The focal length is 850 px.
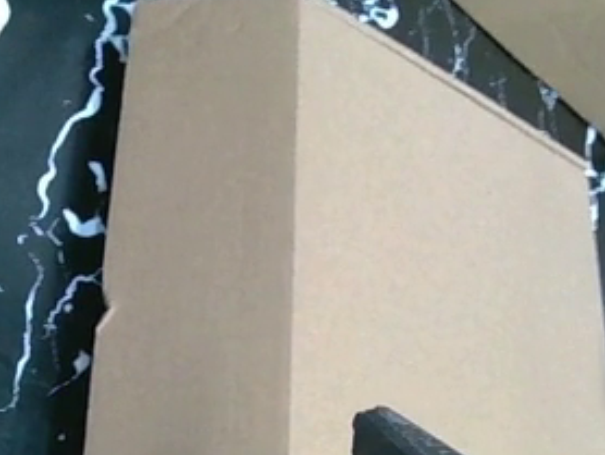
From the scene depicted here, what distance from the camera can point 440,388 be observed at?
0.295m

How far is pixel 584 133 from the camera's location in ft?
1.882

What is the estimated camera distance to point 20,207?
26.9 cm

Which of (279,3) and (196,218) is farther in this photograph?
(279,3)

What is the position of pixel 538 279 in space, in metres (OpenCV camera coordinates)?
(0.093, 0.022, 0.356)

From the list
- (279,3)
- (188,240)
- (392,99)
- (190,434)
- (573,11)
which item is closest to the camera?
(190,434)

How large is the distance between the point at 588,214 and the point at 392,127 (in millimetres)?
134

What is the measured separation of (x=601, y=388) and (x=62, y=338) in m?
0.223

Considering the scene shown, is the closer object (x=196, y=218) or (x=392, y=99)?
(x=196, y=218)

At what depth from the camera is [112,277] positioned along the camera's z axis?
10.31 inches

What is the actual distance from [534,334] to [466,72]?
19.8cm

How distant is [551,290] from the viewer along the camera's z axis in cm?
36.1

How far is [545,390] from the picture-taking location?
0.336 metres

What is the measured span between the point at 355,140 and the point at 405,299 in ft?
0.184

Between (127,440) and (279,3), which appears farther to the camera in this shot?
(279,3)

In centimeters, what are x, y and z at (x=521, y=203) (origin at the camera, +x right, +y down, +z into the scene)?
(8.8, -0.9, 36.4)

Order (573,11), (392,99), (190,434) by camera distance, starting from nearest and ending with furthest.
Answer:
(190,434) → (392,99) → (573,11)

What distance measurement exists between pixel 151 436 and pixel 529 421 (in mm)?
153

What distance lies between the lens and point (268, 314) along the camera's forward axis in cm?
25.1

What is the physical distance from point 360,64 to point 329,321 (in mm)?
100

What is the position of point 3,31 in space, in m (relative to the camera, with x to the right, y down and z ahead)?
(-0.102, -0.067, 0.287)

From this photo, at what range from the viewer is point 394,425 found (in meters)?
0.132

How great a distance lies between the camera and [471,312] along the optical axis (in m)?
0.319
